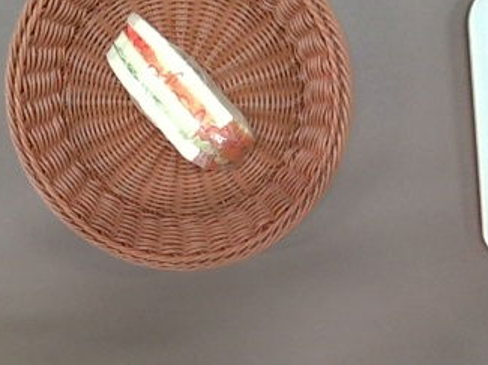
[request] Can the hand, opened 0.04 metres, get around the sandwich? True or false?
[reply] False
